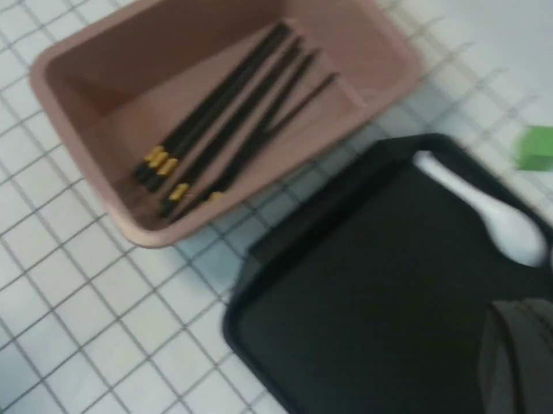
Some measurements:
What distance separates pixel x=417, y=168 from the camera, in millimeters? Approx. 545 millimeters.
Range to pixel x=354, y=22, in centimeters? Approx. 51.7 centimeters.
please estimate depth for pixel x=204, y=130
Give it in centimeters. Approx. 58.0 centimeters.
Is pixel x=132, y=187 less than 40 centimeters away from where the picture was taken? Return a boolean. False
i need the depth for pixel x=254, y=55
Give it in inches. Approx. 23.9 inches.
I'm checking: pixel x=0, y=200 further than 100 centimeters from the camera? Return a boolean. False
